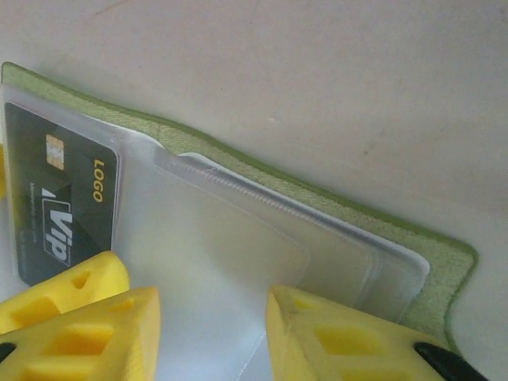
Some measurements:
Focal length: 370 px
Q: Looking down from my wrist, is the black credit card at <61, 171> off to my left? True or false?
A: True
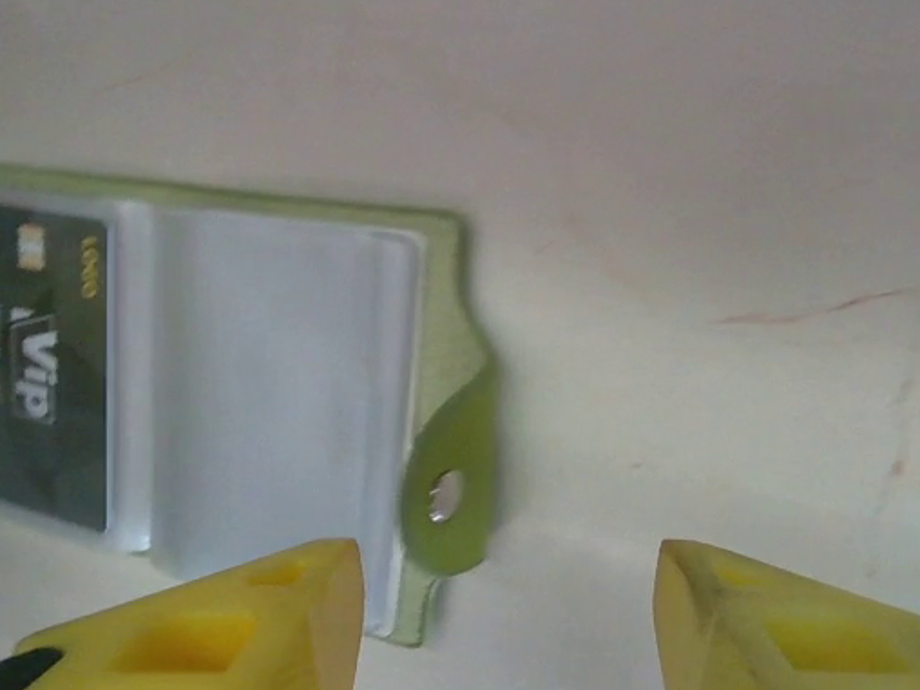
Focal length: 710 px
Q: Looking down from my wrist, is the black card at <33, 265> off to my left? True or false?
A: True
